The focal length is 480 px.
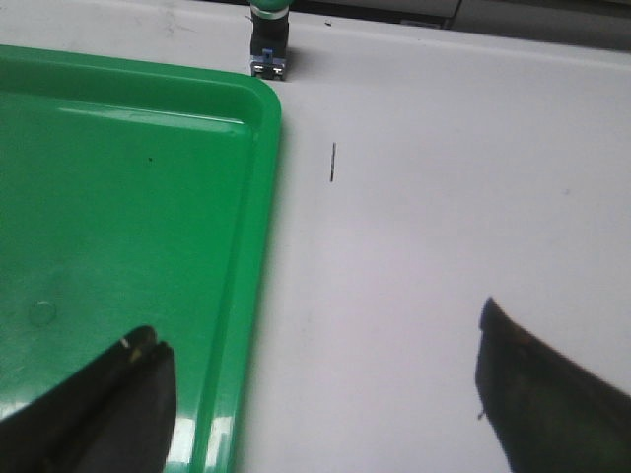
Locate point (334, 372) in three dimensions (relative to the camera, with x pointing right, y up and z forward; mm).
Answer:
(14, -92, 303)

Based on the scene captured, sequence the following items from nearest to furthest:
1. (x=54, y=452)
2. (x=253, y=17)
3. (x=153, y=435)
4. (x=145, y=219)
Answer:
(x=54, y=452)
(x=153, y=435)
(x=145, y=219)
(x=253, y=17)

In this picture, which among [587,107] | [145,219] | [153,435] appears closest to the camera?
[153,435]

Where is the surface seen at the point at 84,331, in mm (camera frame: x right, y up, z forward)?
(-140, -66, 301)

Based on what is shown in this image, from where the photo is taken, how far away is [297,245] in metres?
0.343

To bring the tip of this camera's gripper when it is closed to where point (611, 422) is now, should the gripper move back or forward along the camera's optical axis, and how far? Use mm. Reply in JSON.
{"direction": "back", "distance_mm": 46}

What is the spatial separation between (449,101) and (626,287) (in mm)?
200

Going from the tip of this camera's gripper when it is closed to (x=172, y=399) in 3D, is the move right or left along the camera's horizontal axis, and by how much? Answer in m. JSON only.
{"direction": "left", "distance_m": 0.036}

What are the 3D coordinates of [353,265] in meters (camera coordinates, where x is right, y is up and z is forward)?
(0.029, -0.028, 0.340)

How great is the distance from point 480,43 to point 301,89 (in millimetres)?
182

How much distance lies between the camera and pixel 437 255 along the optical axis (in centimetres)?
35.0

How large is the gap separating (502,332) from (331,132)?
1.023 feet

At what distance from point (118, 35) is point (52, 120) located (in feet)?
0.339

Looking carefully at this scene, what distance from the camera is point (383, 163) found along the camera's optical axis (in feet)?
1.268

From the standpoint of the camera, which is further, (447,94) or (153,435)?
(447,94)

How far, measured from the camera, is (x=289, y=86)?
416 millimetres

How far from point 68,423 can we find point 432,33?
1.526ft

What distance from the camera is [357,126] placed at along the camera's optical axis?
40.2cm

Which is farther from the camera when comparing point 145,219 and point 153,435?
point 145,219

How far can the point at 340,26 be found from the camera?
456 millimetres

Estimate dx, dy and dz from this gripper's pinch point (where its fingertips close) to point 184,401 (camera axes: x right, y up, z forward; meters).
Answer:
(-0.078, -0.072, 0.171)

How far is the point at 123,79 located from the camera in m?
0.367

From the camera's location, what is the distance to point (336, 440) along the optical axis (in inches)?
11.22

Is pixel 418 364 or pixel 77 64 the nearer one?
pixel 418 364

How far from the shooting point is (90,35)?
42.2 cm

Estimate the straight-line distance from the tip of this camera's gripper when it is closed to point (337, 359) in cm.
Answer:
19.9

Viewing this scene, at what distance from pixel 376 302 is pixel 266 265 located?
0.079 m
